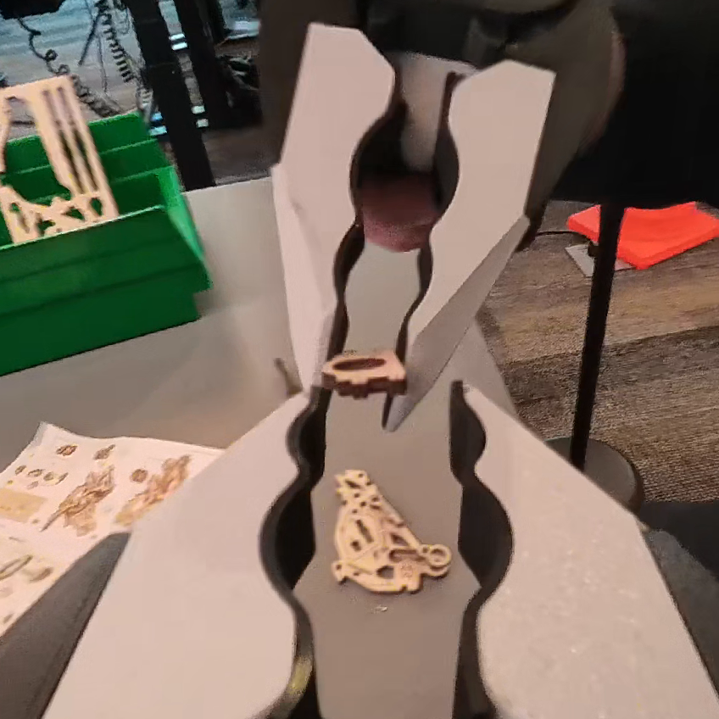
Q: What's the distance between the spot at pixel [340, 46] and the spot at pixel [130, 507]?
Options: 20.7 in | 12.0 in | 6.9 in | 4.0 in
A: 12.0 in
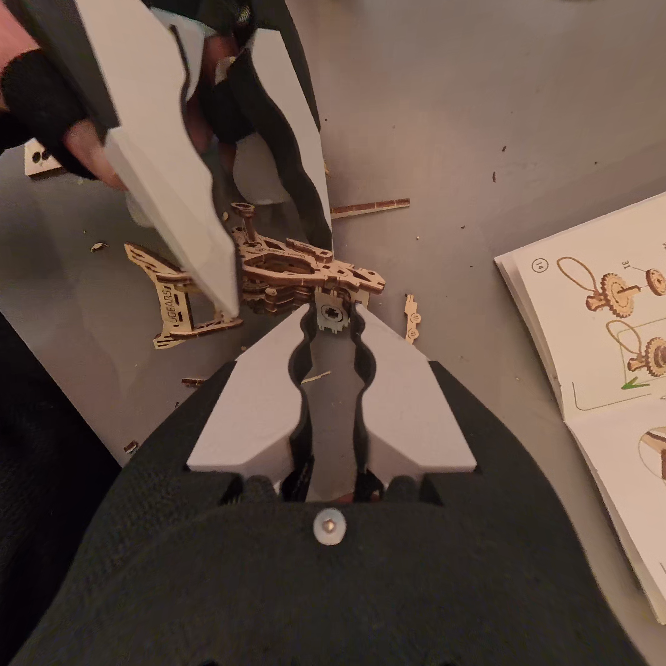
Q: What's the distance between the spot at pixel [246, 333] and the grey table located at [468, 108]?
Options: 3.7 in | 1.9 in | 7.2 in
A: 7.2 in
